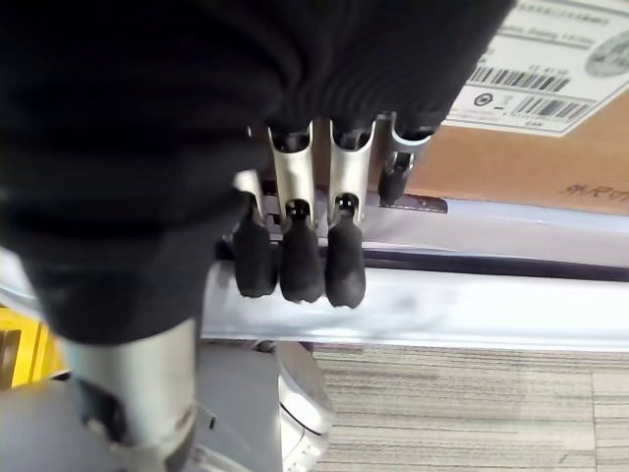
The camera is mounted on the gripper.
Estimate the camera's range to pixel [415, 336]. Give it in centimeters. 13.4 centimeters.
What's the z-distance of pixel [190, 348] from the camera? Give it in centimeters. Estimated at 6.8 centimeters.
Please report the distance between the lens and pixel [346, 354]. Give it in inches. 23.7 inches or so.
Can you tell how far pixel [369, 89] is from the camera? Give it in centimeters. Approximately 7.5 centimeters.
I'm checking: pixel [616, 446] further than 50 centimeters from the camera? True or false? True.
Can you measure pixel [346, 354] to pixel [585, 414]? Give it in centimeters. approx 50.6 centimeters
